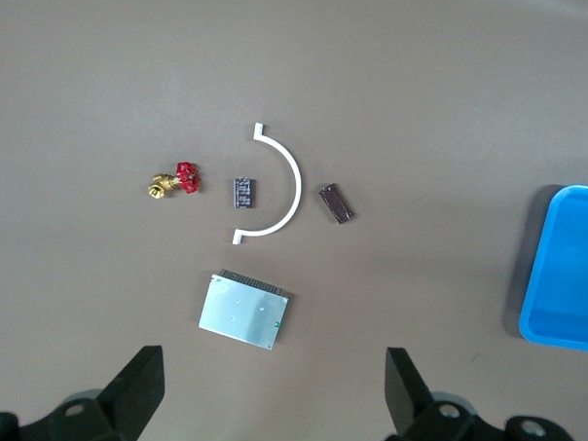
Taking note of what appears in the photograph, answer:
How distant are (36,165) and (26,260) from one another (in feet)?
0.568

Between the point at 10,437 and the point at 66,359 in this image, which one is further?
the point at 66,359

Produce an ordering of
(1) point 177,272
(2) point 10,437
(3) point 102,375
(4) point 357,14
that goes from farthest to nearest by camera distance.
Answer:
(3) point 102,375
(1) point 177,272
(4) point 357,14
(2) point 10,437

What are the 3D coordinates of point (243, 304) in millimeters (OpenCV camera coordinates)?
(-83, 139, 623)

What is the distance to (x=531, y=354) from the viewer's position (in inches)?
25.44

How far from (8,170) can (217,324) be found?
0.445 m

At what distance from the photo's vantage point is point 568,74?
1.864 feet

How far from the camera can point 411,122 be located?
1.947ft

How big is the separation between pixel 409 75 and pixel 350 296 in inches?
14.57

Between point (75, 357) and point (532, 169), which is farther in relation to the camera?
point (75, 357)

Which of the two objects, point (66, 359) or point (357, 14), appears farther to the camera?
point (66, 359)

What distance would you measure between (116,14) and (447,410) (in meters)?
0.697

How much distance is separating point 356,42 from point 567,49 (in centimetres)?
31.5

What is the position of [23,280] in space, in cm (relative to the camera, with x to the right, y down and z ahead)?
(-48.8, 10.9, 67.9)

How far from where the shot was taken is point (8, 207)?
2.158 ft

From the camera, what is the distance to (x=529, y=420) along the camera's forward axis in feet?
0.320

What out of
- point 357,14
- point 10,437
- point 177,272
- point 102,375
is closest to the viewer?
point 10,437

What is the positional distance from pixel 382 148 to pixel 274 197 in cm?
19.1

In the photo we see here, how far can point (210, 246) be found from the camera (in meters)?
0.649

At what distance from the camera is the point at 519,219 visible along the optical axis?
0.609 m

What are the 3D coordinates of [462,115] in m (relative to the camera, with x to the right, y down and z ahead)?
(0.264, -0.165, 0.587)

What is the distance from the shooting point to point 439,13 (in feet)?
1.854

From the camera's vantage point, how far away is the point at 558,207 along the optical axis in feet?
1.871
